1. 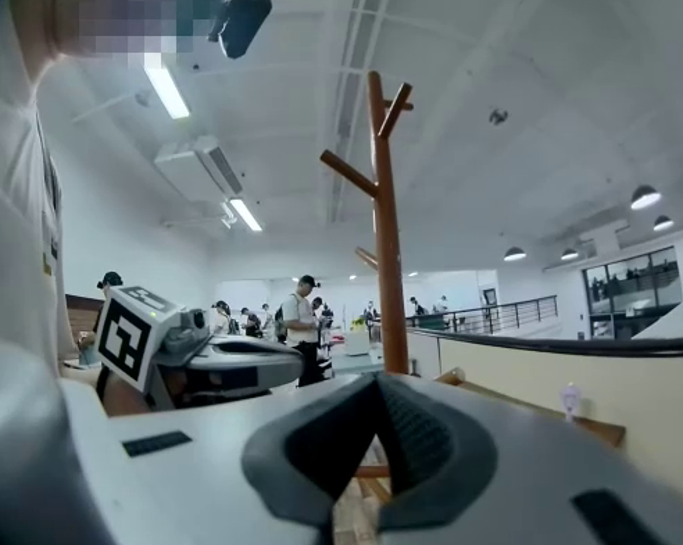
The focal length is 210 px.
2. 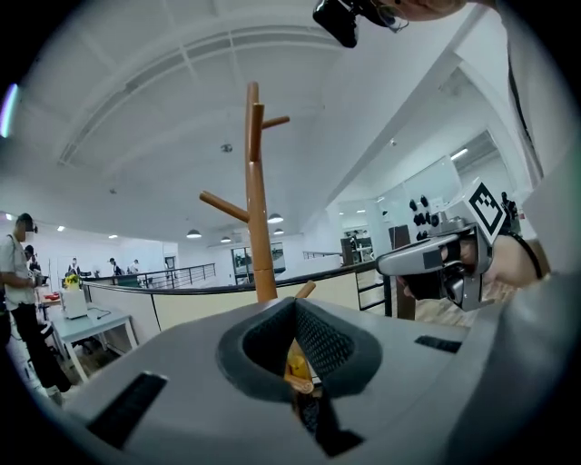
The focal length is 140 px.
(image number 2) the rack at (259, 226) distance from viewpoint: 210 millimeters
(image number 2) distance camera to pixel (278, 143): 2887 millimeters
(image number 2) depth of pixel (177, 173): 2905 millimeters
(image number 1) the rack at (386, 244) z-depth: 275 millimeters
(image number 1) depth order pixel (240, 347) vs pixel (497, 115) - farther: pixel (497, 115)
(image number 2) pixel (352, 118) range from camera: 1380 millimeters
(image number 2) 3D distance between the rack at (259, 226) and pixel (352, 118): 2026 millimeters
